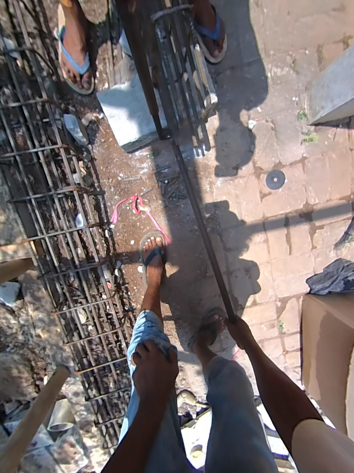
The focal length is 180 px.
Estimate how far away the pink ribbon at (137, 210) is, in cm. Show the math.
Edge pixels: (110, 219), (171, 241)
Physical size ≈ 29.8 cm
Apparent size = √((171 - 110)² + (241 - 219)²) = 65 px
Distance = focal length × physical size / apparent size = 180 × 29.8 / 65 = 82.5 cm
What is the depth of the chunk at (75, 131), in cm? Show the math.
Edge pixels: (64, 114), (87, 145)
Physical size ≈ 15.0 cm
Apparent size = √((87 - 64)² + (145 - 114)²) = 39 px
Distance = focal length × physical size / apparent size = 180 × 15.0 / 39 = 69.2 cm
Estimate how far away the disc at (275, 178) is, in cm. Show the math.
Edge pixels: (275, 169), (275, 190)
Physical size ≈ 9.7 cm
Apparent size = 190 - 169 = 21 px
Distance = focal length × physical size / apparent size = 180 × 9.7 / 21 = 83.1 cm
